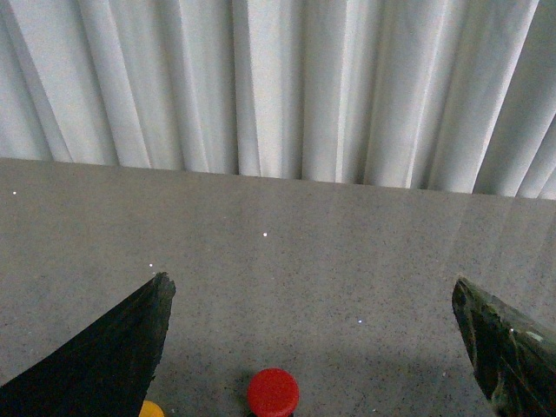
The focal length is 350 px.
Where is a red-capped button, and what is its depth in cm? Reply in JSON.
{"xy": [274, 393], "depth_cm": 25.0}
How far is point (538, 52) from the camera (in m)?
0.52
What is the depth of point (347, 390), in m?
0.33
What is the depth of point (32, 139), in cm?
71.0
